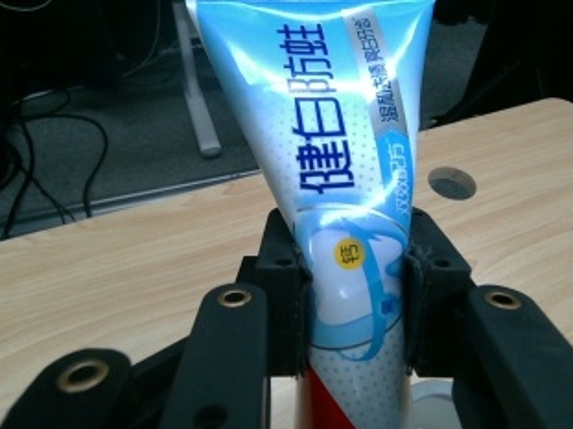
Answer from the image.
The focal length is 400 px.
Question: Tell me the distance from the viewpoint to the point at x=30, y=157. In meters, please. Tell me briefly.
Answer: The distance from the camera to the point at x=30, y=157 is 1.38 m.

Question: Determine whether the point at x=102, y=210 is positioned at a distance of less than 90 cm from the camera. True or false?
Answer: false

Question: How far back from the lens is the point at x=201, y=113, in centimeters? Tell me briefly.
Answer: The point at x=201, y=113 is at a depth of 149 cm.

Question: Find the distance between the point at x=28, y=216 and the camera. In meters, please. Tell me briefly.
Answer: The estimated depth of the point at x=28, y=216 from the camera is 1.22 m.

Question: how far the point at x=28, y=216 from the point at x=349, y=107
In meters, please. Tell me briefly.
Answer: As the crow flies, the point at x=28, y=216 to the point at x=349, y=107 is 1.37 m.

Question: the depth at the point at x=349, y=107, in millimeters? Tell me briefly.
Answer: The range from the camera to the point at x=349, y=107 is 90 mm.

